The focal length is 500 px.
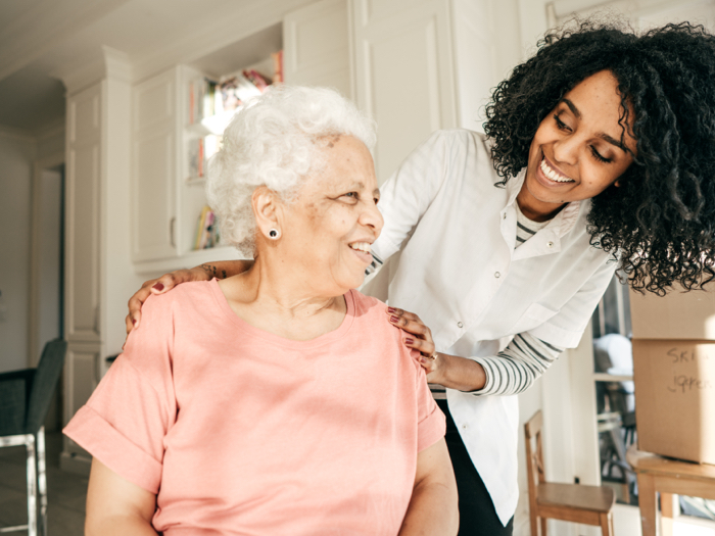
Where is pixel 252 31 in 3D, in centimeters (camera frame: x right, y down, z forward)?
(-68, -154, 320)

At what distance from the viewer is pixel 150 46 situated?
12.2 ft

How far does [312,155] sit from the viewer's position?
0.92m

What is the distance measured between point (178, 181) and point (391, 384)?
120 inches

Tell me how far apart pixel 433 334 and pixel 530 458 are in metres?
1.22

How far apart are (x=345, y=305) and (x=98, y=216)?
3542mm

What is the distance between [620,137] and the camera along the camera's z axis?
0.98 metres

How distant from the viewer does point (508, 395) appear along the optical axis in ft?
4.29

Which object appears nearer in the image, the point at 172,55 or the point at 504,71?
the point at 504,71

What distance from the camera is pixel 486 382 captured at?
1171 mm

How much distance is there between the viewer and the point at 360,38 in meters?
2.48

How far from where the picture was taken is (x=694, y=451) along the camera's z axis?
182 centimetres

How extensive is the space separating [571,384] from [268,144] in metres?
2.22

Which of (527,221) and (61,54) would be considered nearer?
(527,221)

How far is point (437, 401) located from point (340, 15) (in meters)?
2.37

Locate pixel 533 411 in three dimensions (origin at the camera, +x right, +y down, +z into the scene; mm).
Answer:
(895, 732, 2533)

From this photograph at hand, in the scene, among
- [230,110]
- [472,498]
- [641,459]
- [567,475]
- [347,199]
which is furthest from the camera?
[230,110]

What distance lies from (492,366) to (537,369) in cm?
21

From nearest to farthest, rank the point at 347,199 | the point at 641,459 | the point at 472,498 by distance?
the point at 347,199
the point at 472,498
the point at 641,459

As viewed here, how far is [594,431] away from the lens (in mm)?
2505

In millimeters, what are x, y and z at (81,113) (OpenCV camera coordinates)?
(-2292, -1279, 4072)

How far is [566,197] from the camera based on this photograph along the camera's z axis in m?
1.07

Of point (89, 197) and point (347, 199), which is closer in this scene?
point (347, 199)
